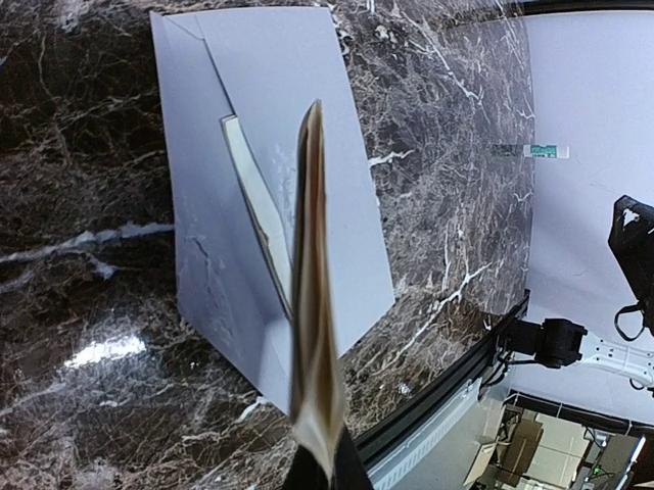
Checking the spot at (305, 111) against the spot at (222, 106), the one with less depth is the spot at (222, 106).
The distance from the camera to the spot at (451, 354) is 0.40 m.
The z-distance from the camera to the spot at (297, 32) is 0.17 m.
